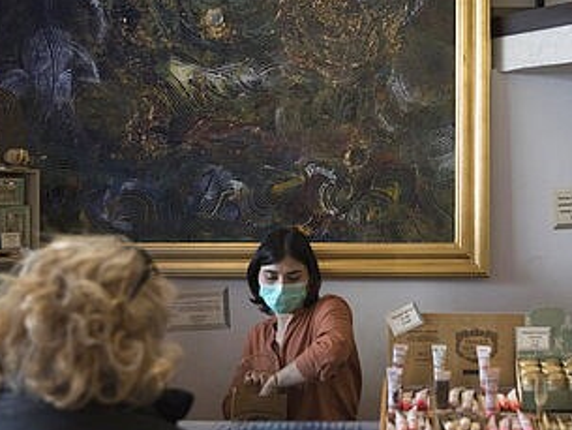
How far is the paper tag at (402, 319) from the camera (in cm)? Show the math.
Edges: (388, 327), (420, 311)
Physical span ≈ 13.8 cm
Span in pixels = √((420 − 388)² + (327 − 311)²) = 36 px
Focal length ≈ 960 px
Depth = focal length × physical span / span in pixels = 960 × 13.8 / 36 = 368.0 cm
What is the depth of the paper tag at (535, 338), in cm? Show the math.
Edges: (515, 340), (550, 340)
Physical span ≈ 11.1 cm
Span in pixels = 550 − 515 = 35 px
Depth = focal length × physical span / span in pixels = 960 × 11.1 / 35 = 304.5 cm
